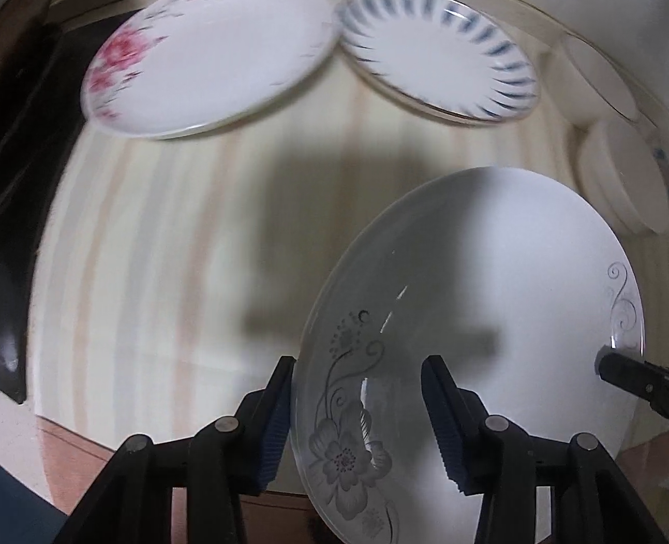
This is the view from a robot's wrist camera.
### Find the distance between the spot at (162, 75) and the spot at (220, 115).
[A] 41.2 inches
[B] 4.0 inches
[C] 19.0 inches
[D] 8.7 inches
[B]

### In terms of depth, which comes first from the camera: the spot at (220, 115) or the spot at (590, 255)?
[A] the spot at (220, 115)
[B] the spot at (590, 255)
[B]

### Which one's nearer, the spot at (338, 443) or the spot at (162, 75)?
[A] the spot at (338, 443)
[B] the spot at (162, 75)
[A]

